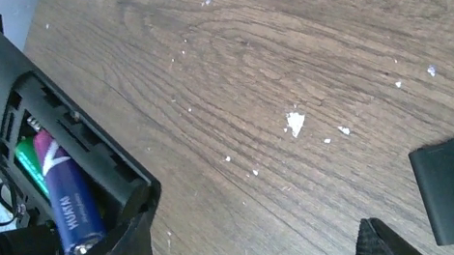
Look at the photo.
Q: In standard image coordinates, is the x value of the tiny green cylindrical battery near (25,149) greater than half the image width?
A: no
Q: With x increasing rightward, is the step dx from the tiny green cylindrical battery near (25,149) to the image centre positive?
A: yes
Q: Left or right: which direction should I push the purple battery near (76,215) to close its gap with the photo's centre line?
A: right
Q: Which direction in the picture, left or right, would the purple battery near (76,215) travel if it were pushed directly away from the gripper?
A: left
